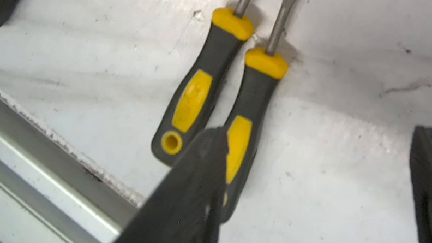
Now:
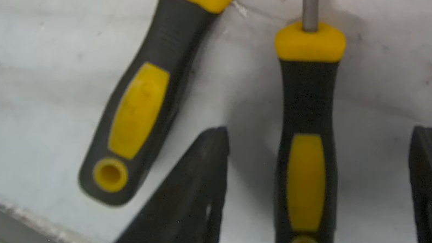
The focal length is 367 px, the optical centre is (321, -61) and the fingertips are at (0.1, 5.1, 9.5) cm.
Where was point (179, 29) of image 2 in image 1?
[220, 51]
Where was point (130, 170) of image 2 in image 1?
[183, 140]
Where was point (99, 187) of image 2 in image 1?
[164, 151]
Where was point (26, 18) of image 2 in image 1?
[126, 42]
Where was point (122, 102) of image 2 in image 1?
[182, 95]
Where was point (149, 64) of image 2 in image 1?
[201, 70]
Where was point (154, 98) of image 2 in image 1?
[202, 92]
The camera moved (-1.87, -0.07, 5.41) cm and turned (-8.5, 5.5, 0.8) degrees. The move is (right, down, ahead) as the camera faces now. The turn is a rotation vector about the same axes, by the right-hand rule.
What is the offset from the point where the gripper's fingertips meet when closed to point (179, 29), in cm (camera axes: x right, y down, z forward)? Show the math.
Same point in image 1: (220, 51)
Lens distortion: small, but non-square pixels can throw off triangulation
Depth by eye ≈ 8.5 cm
Right of the camera ≈ -3.3 cm
Down from the camera ≈ 1.9 cm
From the fingertips = (right, down, depth) − fingertips = (-3.3, 1.9, 8.5) − (0.1, 5.1, 9.5) = (-3.4, -3.2, -1.0) cm
Is that point where the fingertips would close? no
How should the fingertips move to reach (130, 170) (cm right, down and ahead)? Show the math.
Same point in image 1: (183, 140)
Lens distortion: small
Corrected for the turn = (183, 140) rotated by (8.5, -5.5, -0.8) degrees = (155, 82)
Disparity in y = 82 − 170 = -88 px
Pixels from centre = 82 − (-61) = 143 px
Depth = (focal length × move down − pixels from centre × move ahead) / disparity = (367 × (-0.07) − 143 × 5.41) / (-88) = (-25.69 − 773.63) / (-88) = -799.32 / (-88) = 9.1 cm
Right of the camera ≈ -4.8 cm
Down from the camera ≈ 5.3 cm
From the fingertips = (right, down, depth) − fingertips = (-4.8, 5.3, 9.1) − (0.1, 5.1, 9.5) = (-4.9, 0.2, -0.4) cm
Is that point where the fingertips would close? maybe
